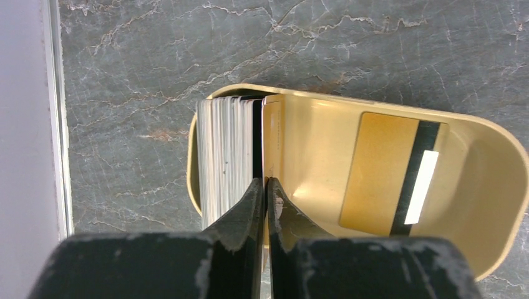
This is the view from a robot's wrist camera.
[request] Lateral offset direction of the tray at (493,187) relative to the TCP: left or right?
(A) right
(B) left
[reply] (A) right
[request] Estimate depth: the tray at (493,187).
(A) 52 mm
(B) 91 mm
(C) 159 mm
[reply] (C) 159 mm
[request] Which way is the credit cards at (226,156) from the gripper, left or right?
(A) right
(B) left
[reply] (B) left
